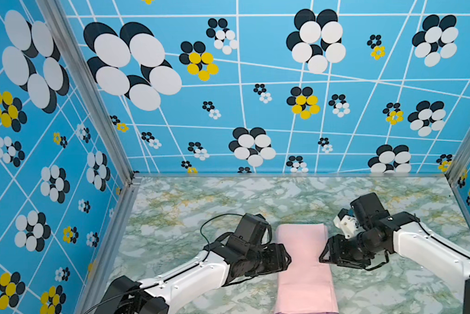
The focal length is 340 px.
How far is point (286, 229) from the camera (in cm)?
98.9
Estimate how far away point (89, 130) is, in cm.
102.4
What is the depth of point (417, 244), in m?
0.607
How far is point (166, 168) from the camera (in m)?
1.255
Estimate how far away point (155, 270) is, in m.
0.991
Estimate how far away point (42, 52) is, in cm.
81.0
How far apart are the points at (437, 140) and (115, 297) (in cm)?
110.0
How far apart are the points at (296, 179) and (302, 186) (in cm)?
3.9
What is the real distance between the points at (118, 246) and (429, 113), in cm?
106.2
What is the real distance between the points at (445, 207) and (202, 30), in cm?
92.4
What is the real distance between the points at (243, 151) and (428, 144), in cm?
64.3
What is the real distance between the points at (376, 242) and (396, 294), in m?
0.332
